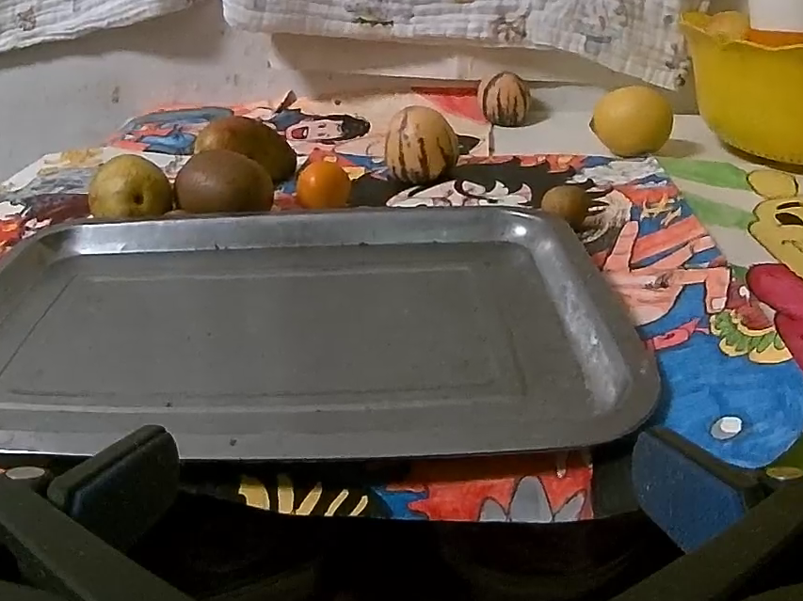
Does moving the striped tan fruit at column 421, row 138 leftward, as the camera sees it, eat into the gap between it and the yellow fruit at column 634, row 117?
no

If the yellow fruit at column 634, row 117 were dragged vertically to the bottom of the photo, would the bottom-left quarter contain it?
no

